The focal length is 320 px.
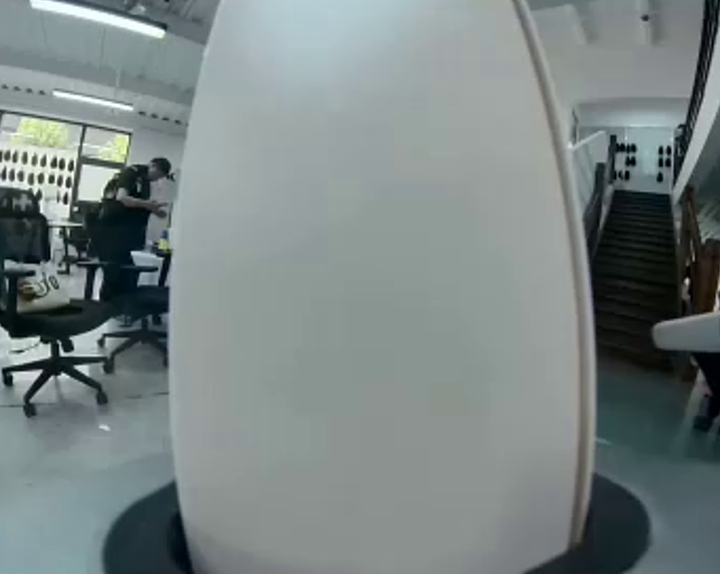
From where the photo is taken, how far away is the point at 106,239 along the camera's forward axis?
1784 mm

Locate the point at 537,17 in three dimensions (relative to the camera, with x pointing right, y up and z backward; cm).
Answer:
(394.3, 601.2, -518.8)

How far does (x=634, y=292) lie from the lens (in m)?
3.348

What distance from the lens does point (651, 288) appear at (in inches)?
132.66

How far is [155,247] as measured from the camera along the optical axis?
2.500m

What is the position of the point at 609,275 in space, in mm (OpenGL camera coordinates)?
(3495, 137, -3782)

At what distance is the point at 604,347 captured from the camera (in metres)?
2.710

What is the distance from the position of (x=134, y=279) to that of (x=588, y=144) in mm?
5478

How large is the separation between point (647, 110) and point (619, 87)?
91.8 cm

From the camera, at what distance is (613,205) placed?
217.58 inches

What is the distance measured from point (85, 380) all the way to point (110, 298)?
611 millimetres

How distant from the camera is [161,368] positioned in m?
1.933

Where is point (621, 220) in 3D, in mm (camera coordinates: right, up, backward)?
(4977, 1232, -4943)

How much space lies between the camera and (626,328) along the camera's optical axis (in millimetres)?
2832

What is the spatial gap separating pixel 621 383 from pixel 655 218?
494.5cm

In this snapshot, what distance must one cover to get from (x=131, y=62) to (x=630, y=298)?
690.7 cm

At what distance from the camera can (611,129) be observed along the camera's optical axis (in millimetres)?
6397
